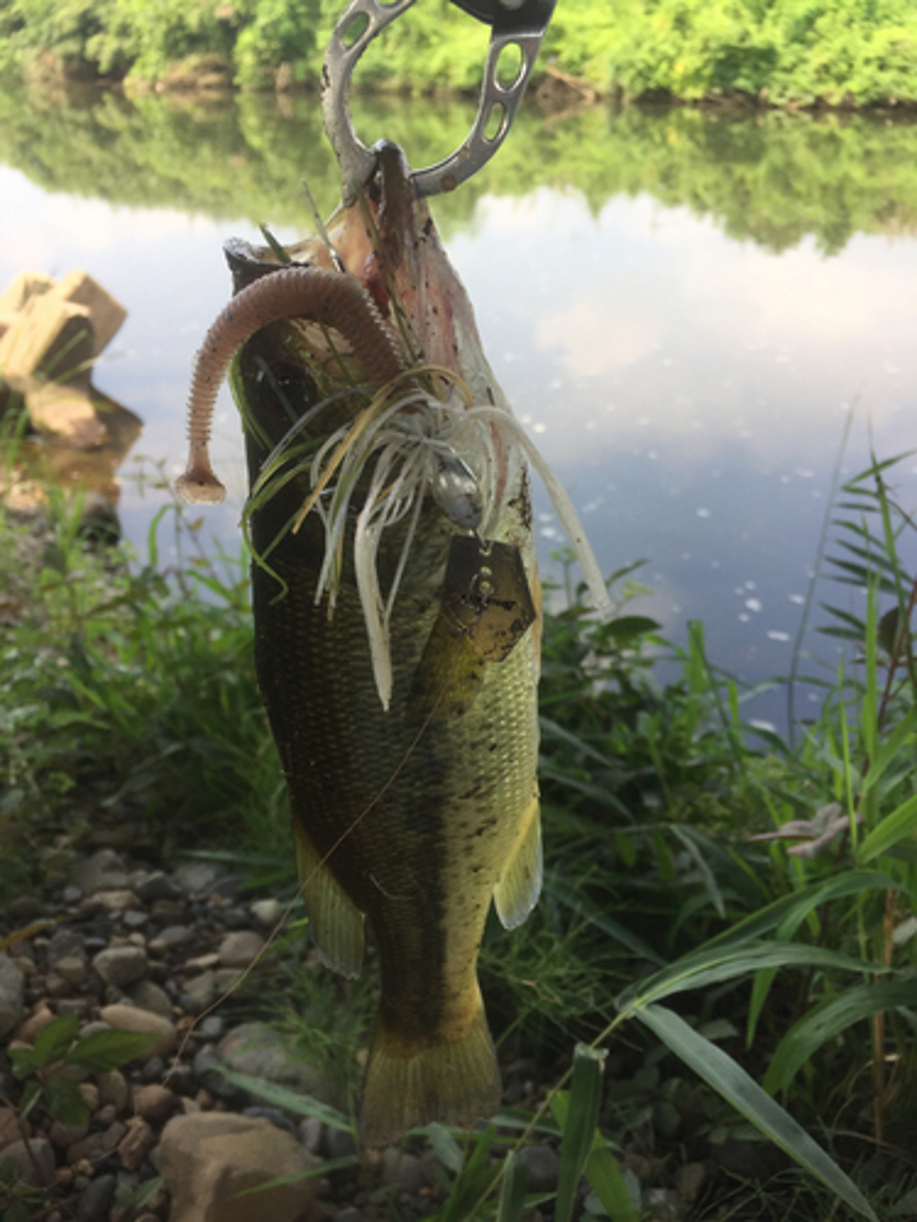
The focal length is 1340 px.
What's the distance from my viewpoint to the large gray rock at (145, 1027)?
=> The large gray rock at (145, 1027) sits about 88 cm away.
What is the longest dimension of the rock at (272, 1059)?
=> Best guess, 8 cm.
is the tall grass blade at (734, 966) thinner than 3 cm across
(yes/no)
=> yes
So how long's the large gray rock at (145, 1027)?
=> Best guess, 5 cm.
